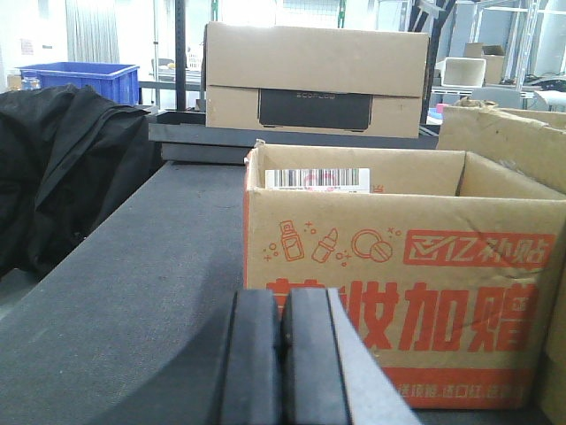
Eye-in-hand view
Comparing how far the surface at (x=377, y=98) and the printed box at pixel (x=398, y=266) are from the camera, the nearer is the printed box at pixel (x=398, y=266).
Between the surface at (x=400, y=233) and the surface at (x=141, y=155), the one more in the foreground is the surface at (x=400, y=233).
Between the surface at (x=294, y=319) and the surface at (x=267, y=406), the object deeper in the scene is the surface at (x=294, y=319).
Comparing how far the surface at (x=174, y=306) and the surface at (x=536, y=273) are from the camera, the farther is the surface at (x=174, y=306).
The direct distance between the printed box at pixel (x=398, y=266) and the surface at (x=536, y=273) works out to 0.09 meters.
